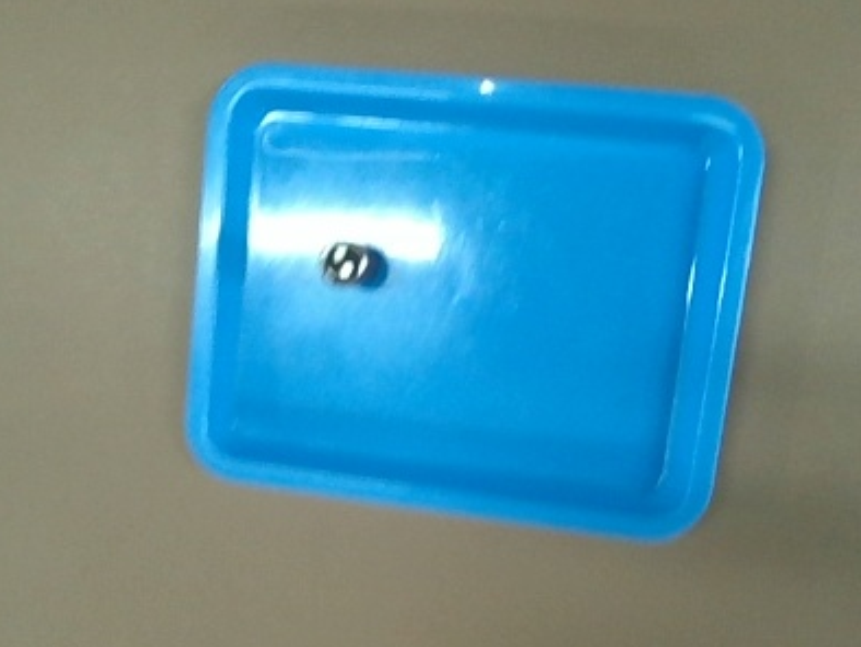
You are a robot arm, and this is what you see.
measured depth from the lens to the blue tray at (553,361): 54.2 cm
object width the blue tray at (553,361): 33.5 cm
